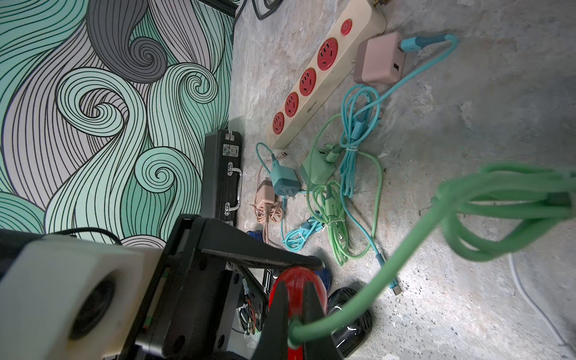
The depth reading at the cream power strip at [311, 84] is 28.9 centimeters.
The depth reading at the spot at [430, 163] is 19.2 centimeters.
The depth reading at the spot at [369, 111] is 23.1 centimeters.
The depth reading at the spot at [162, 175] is 64.9 centimeters.
